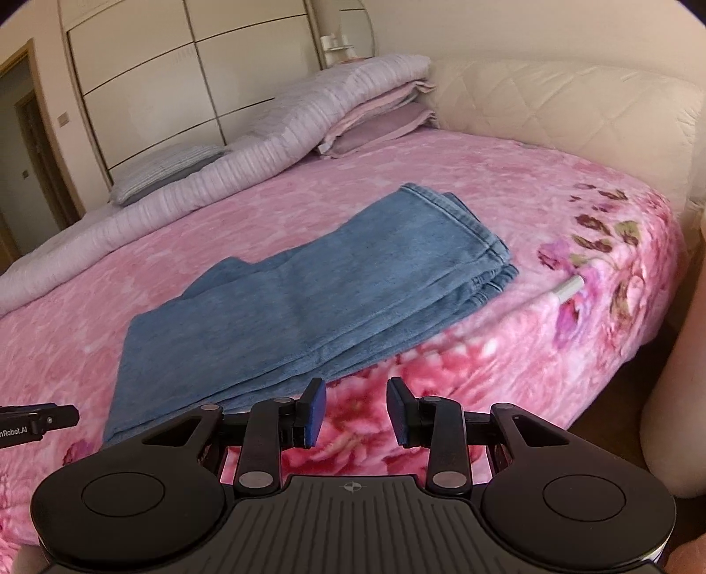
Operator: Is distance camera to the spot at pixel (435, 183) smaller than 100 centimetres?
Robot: yep
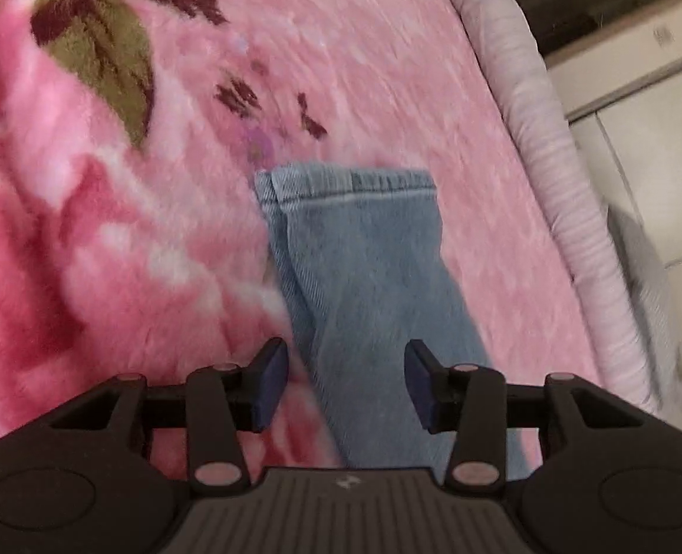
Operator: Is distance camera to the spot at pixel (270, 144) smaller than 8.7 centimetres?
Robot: nope
